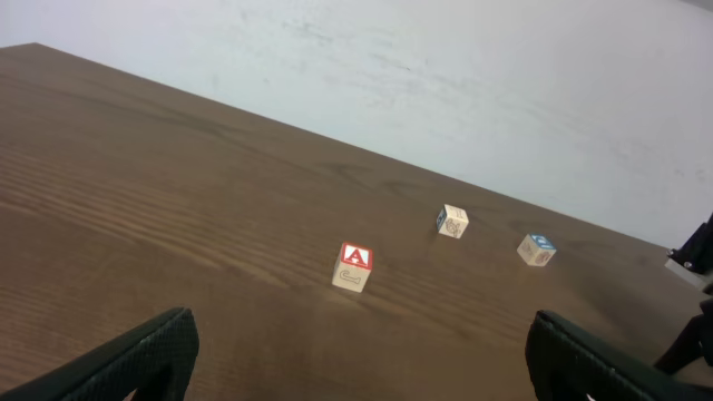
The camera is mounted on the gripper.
Say the depth of the surface at (x=220, y=45). In centimeters, please.
Roughly 58.2 cm
Say the depth of the surface at (x=186, y=173). In centimeters, please.
Roughly 41.1 cm
Say the depth of the surface at (x=322, y=88). In centimeters, please.
Roughly 60.5 cm
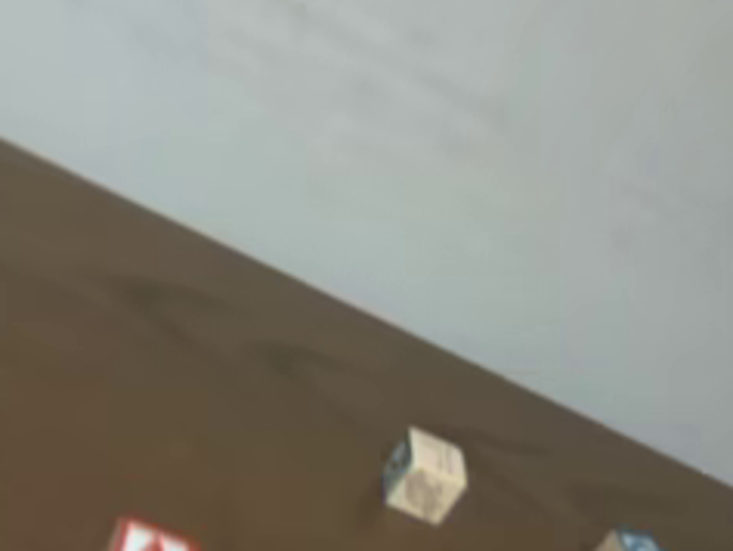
Say the depth of the surface at (x=576, y=153). In centimeters, please.
Roughly 64.4 cm
Say the depth of the surface at (x=273, y=264). In centimeters, please.
Roughly 66.4 cm
Say the depth of the surface at (x=165, y=212). In centimeters, please.
Roughly 64.8 cm
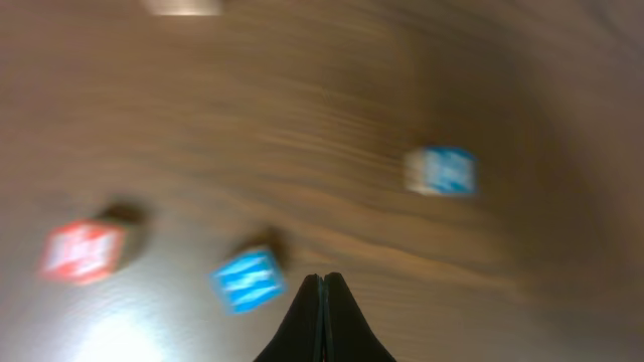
Say the depth of the surface at (x=464, y=346). In centimeters, please.
Roughly 25.1 cm
Say the depth of the surface at (x=332, y=284). In centimeters, please.
Roughly 8.5 cm
Say the depth of the surface at (x=462, y=181). In centimeters, please.
Roughly 22.6 cm
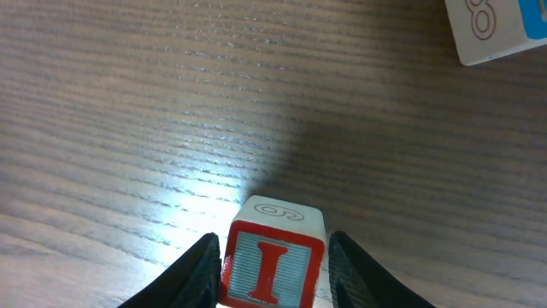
Say the depth of the surface at (x=81, y=72). In centimeters, please.
Roughly 12.1 cm
Say the depth of the surface at (x=511, y=120). In centimeters, please.
Roughly 10.0 cm
Say the depth of the surface at (x=277, y=30). In centimeters, please.
Roughly 10.8 cm
